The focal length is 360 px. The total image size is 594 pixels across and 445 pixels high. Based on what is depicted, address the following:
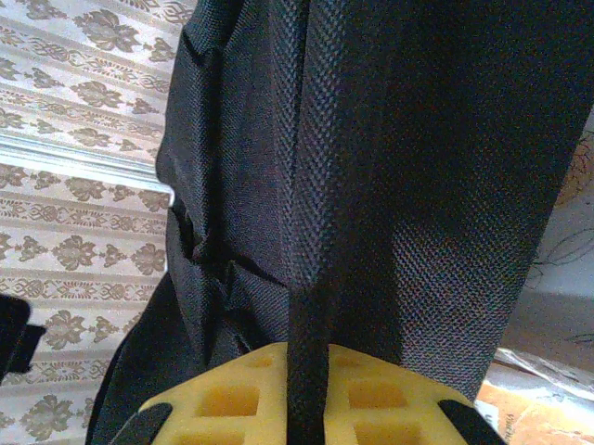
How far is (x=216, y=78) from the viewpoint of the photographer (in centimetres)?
12.0

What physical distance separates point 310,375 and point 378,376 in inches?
0.65

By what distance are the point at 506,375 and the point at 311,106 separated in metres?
0.117

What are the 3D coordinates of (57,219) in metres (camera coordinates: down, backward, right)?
(-0.006, -0.686, -0.464)

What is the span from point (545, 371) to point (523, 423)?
0.021 meters

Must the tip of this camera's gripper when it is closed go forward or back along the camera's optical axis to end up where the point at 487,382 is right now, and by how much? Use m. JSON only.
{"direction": "forward", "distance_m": 0.035}

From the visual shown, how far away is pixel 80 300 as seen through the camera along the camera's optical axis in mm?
670

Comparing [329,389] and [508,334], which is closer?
[329,389]

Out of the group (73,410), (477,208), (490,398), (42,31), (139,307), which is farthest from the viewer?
(139,307)

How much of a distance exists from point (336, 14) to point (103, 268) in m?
0.768

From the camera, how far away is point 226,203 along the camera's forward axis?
0.417 ft

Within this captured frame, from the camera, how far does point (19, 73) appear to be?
51.1 cm

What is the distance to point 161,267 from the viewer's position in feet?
2.515

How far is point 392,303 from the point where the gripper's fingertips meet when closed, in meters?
0.027

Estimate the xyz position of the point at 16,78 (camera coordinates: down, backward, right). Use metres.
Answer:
(-0.209, -0.519, -0.411)

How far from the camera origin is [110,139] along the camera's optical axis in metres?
0.678

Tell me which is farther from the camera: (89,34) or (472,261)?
(89,34)

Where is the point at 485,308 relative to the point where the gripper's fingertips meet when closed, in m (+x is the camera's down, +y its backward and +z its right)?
(-0.013, -0.002, 0.048)

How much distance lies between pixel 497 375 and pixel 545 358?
18 mm

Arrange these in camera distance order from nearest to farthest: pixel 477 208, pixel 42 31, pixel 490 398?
pixel 477 208 → pixel 490 398 → pixel 42 31

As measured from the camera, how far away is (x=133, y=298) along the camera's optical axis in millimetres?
720

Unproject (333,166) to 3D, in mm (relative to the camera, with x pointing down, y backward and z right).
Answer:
(-9, -60, 6)

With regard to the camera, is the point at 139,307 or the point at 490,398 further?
the point at 139,307

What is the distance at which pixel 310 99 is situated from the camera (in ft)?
0.198

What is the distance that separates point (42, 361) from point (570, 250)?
0.762 m

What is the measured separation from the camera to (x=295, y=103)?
0.067 m

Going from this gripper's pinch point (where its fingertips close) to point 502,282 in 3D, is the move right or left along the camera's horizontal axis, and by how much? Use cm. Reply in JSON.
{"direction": "right", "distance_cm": 5.2}
